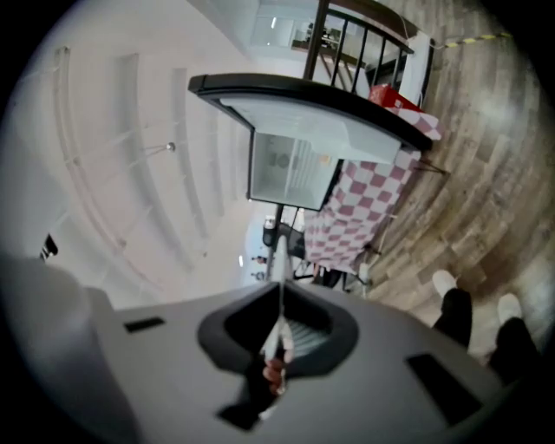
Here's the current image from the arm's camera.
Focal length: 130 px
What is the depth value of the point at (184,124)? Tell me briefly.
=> About 2.18 m from the camera.
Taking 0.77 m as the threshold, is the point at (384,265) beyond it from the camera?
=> Yes.
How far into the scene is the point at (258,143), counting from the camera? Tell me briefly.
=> Estimated at 0.62 m.
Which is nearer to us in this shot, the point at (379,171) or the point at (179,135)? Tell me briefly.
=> Looks like the point at (379,171).
